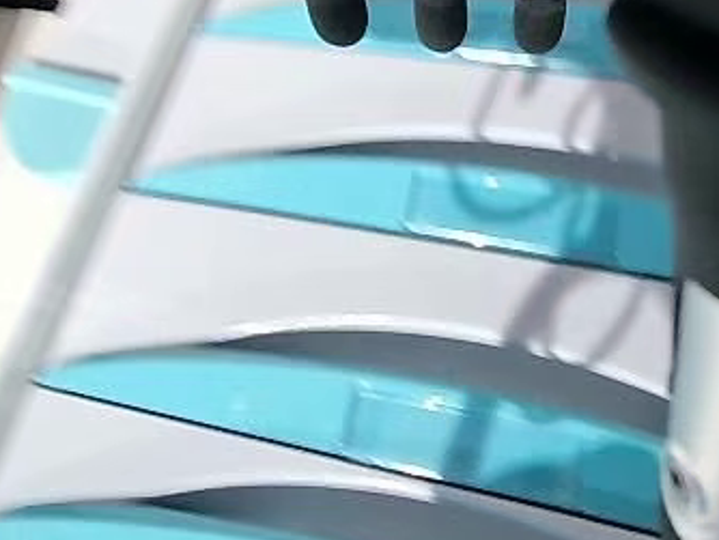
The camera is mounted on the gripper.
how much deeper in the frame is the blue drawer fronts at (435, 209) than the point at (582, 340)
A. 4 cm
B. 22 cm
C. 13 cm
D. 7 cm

A. 4 cm

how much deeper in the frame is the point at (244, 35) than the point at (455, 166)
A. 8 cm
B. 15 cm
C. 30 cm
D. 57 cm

A. 8 cm

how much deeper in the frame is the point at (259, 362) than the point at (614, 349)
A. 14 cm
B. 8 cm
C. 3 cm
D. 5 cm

D. 5 cm

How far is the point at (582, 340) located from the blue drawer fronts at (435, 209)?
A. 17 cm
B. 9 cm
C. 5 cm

B. 9 cm

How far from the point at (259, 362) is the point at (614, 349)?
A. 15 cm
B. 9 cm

A. 15 cm

